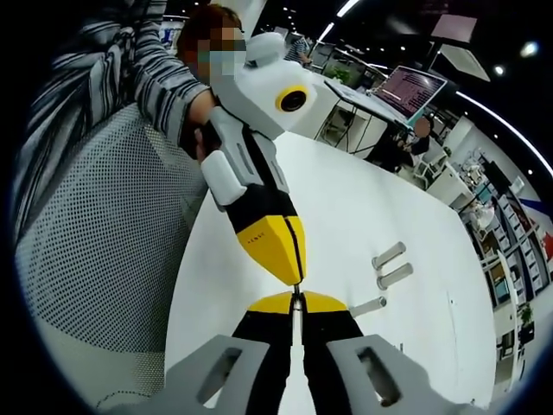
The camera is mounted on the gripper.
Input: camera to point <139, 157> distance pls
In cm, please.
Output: 15.0 cm
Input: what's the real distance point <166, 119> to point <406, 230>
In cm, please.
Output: 50.4 cm
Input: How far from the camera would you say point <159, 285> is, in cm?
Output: 17.1 cm
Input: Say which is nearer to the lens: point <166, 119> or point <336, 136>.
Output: point <166, 119>
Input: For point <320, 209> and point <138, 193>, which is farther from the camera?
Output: point <320, 209>
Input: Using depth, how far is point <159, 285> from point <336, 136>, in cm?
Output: 260.1 cm
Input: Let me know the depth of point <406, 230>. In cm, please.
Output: 38.8 cm
